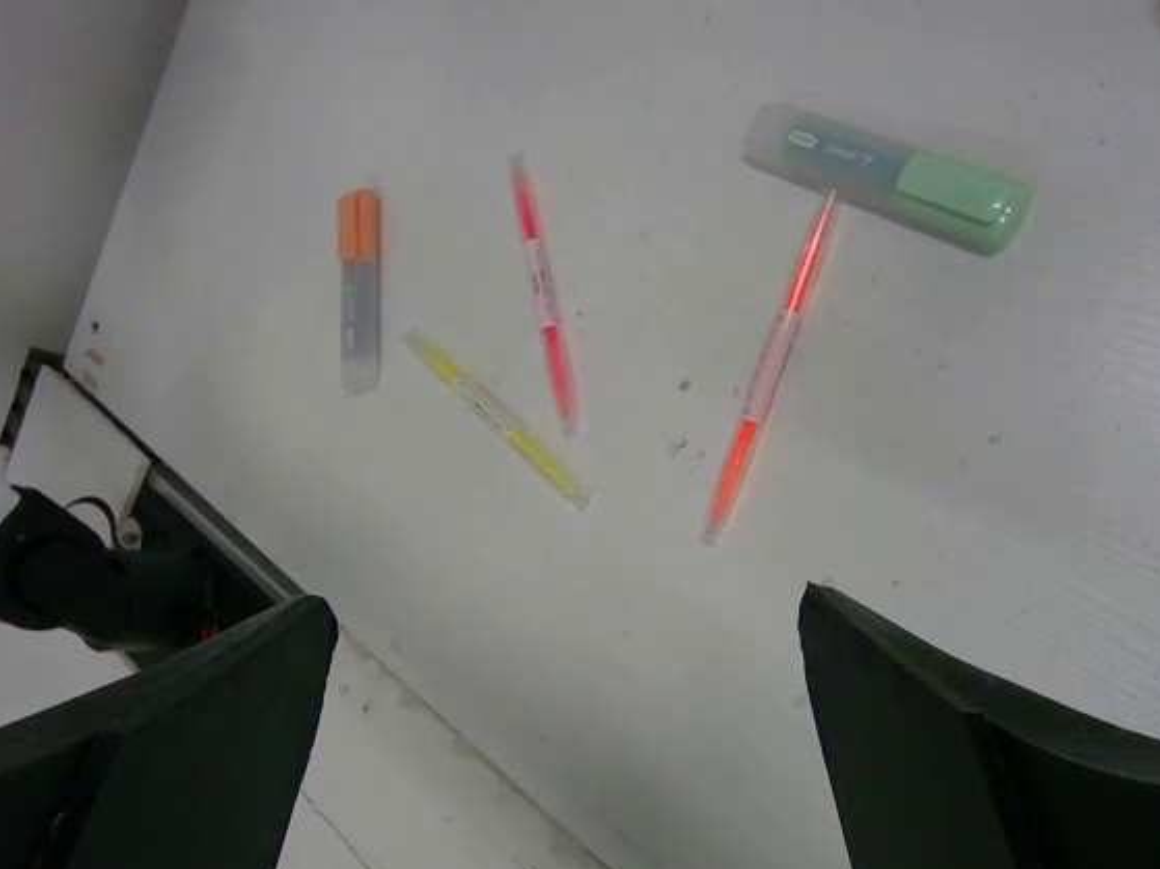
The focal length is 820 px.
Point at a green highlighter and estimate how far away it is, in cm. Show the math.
Pixel: (951, 198)
Edge pixels: (874, 210), (898, 141)
Span in pixels = √((898 − 874)² + (210 − 141)²) = 73 px
True span ≈ 2.7 cm
Depth = focal length × true span ÷ span in pixels = 820 × 2.7 ÷ 73 = 30.3 cm
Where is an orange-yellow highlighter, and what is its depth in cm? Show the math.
Pixel: (785, 330)
Edge pixels: (709, 539), (833, 192)
Span in pixels = √((833 − 709)² + (539 − 192)²) = 368 px
True span ≈ 15.3 cm
Depth = focal length × true span ÷ span in pixels = 820 × 15.3 ÷ 368 = 34.1 cm
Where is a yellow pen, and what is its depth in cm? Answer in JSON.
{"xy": [476, 395], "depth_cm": 42.9}
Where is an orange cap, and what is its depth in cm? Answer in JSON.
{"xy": [362, 208], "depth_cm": 47.2}
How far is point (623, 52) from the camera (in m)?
0.399
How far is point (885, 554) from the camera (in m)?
0.315
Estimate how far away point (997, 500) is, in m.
0.297
